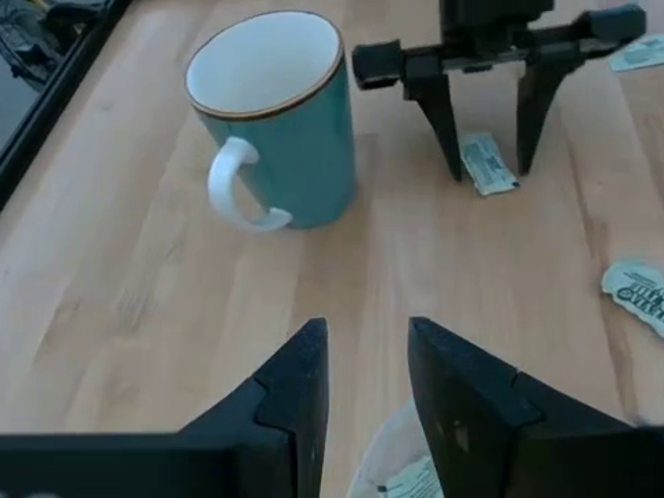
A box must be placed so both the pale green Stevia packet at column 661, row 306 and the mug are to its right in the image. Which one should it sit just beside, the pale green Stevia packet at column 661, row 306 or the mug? the mug
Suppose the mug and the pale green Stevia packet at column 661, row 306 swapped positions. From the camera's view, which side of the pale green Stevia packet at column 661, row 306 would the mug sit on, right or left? right
